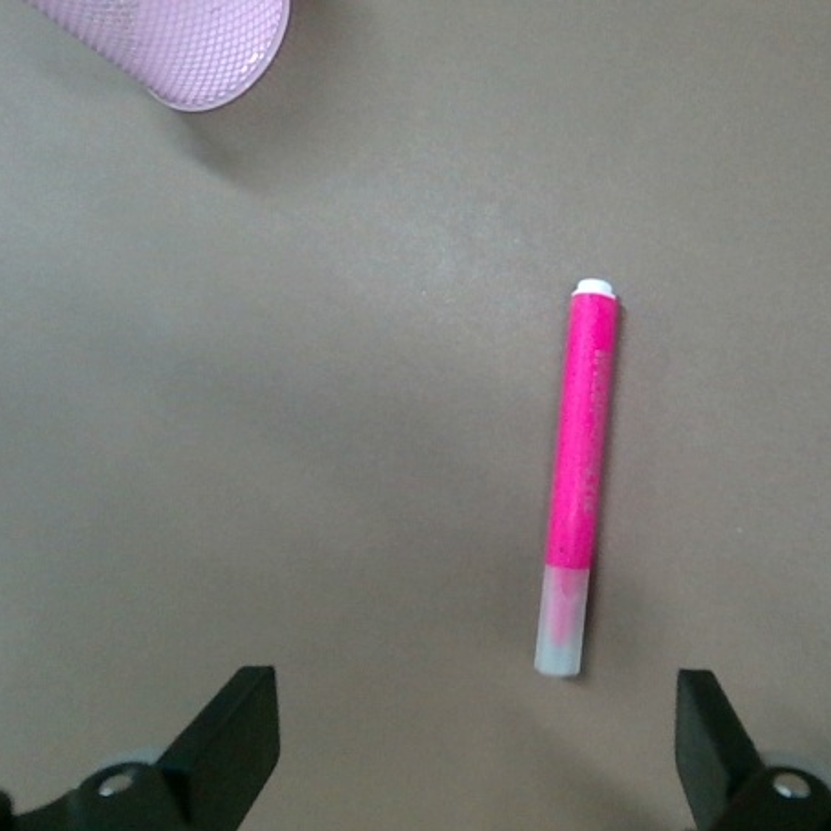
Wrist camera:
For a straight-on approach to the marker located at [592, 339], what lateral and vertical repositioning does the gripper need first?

3.4 centimeters to the right, 9.1 centimeters up

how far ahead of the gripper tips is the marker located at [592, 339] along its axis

8.3 centimeters

